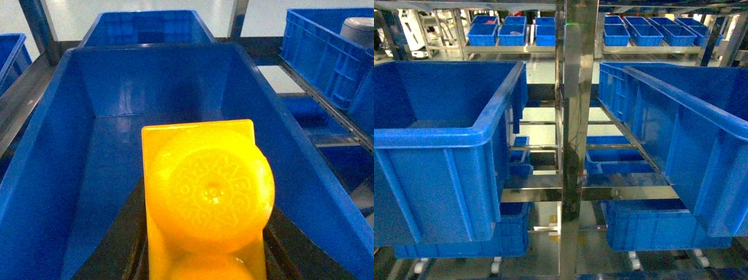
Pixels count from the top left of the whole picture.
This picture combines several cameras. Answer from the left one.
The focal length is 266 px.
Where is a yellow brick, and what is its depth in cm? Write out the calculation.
Position in the image: (205, 194)
Edges: (145, 206), (274, 198)
Size in the image = sqrt((274 - 145)^2 + (206 - 198)^2) = 129 px
Physical size ≈ 3.2 cm
Depth = focal length * physical size / size in the image = 266 * 3.2 / 129 = 6.6 cm
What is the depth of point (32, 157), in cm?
32.0
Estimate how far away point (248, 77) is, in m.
0.48
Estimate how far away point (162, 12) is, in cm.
90.5
